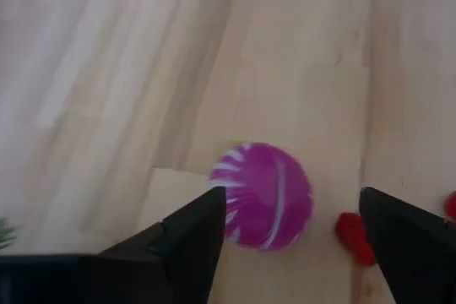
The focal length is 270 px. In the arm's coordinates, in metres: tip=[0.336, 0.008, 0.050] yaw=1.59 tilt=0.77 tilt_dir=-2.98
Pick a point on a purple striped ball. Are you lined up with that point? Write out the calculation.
Purple striped ball: at (263, 196)
Going straight down, the gripper lands at: (296, 213)
Error right in the image ≈ -0.016 m
Error up in the image ≈ 0.007 m
Image right, in the arm's axes = (cos(yaw), sin(yaw)) = (cos(1.59), sin(1.59)) = (-0.019, 1.000)
Image up, in the arm's axes = (-sin(yaw), cos(yaw)) = (-1.000, -0.019)
Move = error right · image right + error up · image up = -0.016 · (-0.019, 1.000) + 0.007 · (-1.000, -0.019) = (-0.007, -0.016) m
New position = tip + move = (0.336, 0.008) + (-0.007, -0.016) = (0.329, -0.008) m
Length of the move = √((-0.007)² + (-0.016)²) = 0.017 m
Lined up (within 0.02 m)? 0.017 < 0.02, so yes
